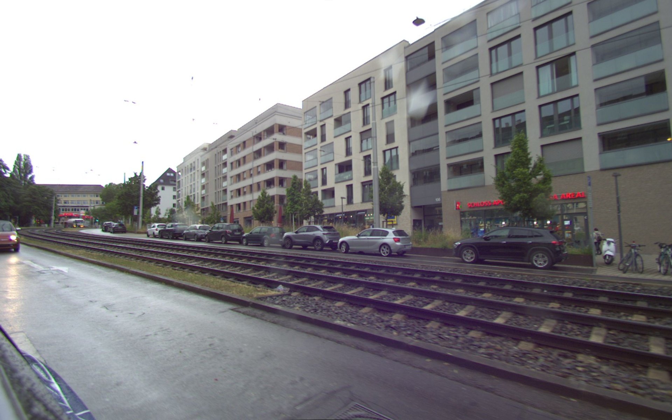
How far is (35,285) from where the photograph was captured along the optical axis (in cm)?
805

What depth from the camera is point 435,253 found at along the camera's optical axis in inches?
738

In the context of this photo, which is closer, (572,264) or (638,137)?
(572,264)

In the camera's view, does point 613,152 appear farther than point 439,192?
No

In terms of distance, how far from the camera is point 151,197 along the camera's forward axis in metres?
56.0

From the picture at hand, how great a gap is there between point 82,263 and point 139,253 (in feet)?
16.6

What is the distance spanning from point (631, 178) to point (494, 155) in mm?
8791

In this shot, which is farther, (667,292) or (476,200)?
(476,200)

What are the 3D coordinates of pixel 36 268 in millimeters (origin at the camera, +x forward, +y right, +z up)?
(11066, -9331, -1830)

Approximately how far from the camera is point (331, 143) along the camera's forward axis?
44984 millimetres

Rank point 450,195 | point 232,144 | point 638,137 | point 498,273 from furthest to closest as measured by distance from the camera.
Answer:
point 232,144 > point 450,195 > point 638,137 > point 498,273

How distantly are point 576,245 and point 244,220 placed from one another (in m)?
58.3

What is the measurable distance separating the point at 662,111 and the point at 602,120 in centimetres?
281

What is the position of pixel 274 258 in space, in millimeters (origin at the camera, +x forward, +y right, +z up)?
(15492, -2500, -2123)

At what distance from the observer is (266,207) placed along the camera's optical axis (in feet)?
141

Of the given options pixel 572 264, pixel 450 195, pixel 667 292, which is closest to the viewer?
pixel 667 292

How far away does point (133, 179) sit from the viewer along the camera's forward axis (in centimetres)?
6123

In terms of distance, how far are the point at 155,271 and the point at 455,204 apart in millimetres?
26096

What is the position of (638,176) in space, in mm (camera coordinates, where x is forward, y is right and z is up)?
(20717, 18279, 1854)

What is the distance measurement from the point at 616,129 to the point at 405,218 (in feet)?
57.9

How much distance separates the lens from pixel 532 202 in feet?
63.8

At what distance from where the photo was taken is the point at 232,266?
479 inches

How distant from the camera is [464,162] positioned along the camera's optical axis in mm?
31605
